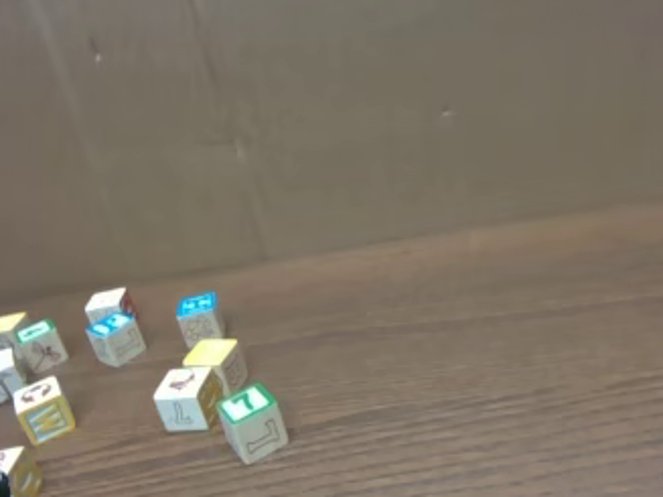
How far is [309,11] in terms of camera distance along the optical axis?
1.835ft

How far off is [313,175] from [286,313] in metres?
0.14

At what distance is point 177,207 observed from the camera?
650 millimetres

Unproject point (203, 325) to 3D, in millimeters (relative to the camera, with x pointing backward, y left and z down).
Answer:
(-521, 100, 61)

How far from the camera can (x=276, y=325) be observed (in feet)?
1.76

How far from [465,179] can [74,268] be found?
1.343 ft

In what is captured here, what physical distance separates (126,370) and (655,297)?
39.9 cm

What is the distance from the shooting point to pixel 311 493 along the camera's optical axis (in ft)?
1.16

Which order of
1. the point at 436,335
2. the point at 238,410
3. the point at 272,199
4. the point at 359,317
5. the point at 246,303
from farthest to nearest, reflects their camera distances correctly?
1. the point at 272,199
2. the point at 246,303
3. the point at 359,317
4. the point at 436,335
5. the point at 238,410

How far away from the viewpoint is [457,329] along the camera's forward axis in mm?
470

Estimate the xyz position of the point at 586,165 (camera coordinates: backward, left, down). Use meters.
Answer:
(-0.585, -0.231, -0.075)

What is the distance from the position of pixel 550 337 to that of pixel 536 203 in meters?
0.20

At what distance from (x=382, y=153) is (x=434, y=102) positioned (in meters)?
0.07

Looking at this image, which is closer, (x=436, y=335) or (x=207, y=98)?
(x=436, y=335)

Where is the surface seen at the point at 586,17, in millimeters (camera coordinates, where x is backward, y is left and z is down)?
(-535, -210, -190)

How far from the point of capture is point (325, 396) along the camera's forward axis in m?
0.43

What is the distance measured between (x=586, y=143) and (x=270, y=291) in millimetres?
312

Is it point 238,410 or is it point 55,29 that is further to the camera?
point 55,29

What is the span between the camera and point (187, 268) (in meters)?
0.68

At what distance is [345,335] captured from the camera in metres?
0.50

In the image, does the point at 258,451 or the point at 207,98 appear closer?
the point at 258,451

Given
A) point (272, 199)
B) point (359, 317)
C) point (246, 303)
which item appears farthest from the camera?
point (272, 199)

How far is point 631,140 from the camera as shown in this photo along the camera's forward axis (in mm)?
572
